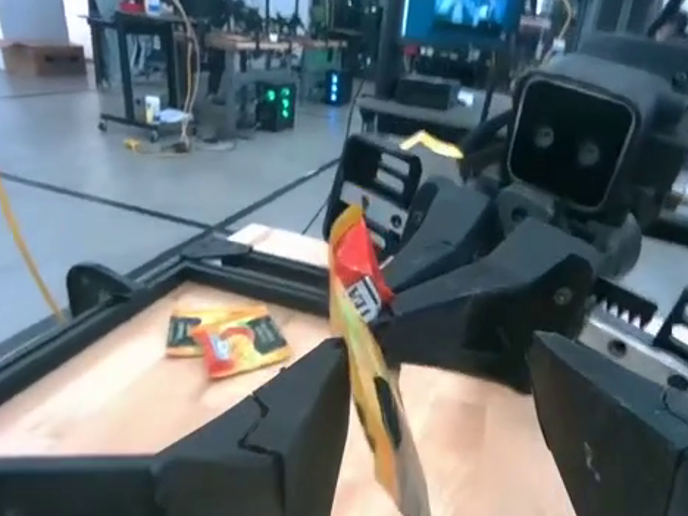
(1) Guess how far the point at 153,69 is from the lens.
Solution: Approximately 172.6 inches.
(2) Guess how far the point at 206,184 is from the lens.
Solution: Approximately 132.2 inches.
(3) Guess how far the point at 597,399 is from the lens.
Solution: Approximately 2.8 inches.
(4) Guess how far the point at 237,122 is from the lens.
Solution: Approximately 186.4 inches.
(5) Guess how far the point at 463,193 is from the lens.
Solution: Approximately 6.9 inches.
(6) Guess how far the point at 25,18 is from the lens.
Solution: Approximately 199.0 inches.
